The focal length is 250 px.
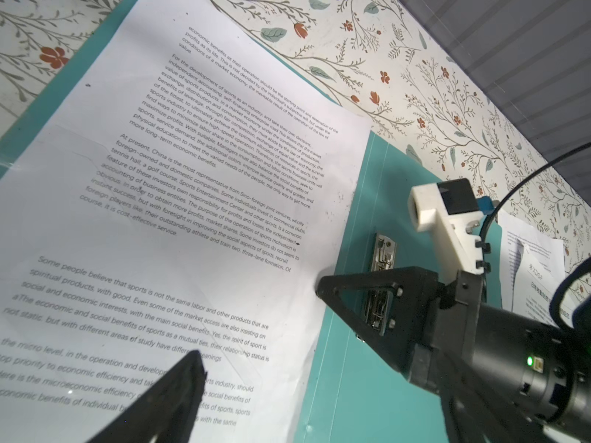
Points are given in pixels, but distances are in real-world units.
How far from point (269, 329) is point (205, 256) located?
2.69 inches

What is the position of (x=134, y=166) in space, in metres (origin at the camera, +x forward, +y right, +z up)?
(0.177, -0.106, 0.034)

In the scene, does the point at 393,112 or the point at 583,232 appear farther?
the point at 583,232

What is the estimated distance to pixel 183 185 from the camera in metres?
0.186

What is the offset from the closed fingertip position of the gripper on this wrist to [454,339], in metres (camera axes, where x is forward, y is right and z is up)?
(0.037, 0.080, -0.011)

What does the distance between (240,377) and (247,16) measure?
286mm

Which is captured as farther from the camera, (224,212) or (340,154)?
(340,154)

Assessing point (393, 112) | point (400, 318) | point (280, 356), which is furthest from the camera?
point (393, 112)

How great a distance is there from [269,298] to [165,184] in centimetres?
10.6

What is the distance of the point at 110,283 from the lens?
0.523ft

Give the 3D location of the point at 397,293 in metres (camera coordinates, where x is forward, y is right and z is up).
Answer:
(0.176, 0.075, -0.049)

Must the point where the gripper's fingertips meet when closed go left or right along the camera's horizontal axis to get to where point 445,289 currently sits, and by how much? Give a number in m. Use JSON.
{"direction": "right", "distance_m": 0.091}

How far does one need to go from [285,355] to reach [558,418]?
16.8 cm

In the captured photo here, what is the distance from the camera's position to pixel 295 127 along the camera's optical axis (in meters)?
0.235

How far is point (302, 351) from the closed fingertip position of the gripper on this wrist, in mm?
111

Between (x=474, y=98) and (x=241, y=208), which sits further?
(x=474, y=98)

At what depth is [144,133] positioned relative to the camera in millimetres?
183

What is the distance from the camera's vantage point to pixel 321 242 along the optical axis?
8.71 inches

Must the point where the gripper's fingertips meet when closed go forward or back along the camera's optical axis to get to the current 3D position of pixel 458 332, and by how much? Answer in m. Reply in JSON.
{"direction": "forward", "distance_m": 0.037}

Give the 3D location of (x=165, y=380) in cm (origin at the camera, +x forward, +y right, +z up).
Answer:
(8.1, -3.9, -4.6)

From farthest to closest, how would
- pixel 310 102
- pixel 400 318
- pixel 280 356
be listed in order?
pixel 310 102 → pixel 280 356 → pixel 400 318

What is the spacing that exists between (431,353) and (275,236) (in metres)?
0.132

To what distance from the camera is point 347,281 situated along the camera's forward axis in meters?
0.193

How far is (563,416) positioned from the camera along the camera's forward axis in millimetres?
124

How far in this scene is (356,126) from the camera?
0.267 m

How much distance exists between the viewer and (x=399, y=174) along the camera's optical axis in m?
0.280

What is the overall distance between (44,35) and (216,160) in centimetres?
11.9
